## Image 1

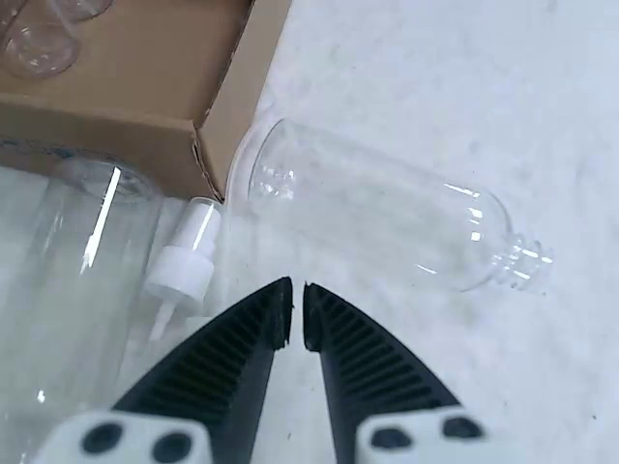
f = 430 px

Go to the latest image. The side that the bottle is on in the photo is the right.
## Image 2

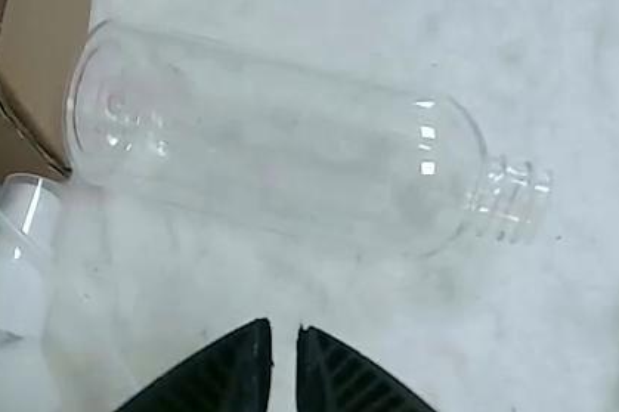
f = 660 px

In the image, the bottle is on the left.
